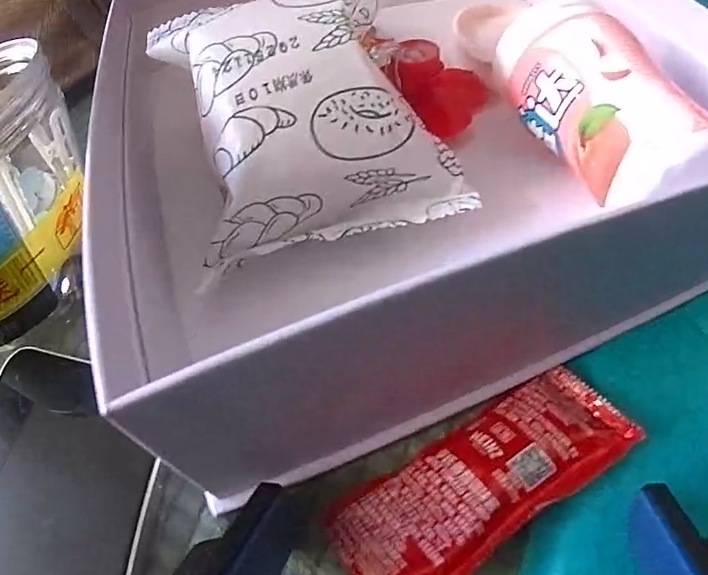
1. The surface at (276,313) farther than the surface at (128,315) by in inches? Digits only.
1.9
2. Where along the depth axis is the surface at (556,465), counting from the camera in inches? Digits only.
4.3
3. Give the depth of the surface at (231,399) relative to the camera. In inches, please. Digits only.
3.3
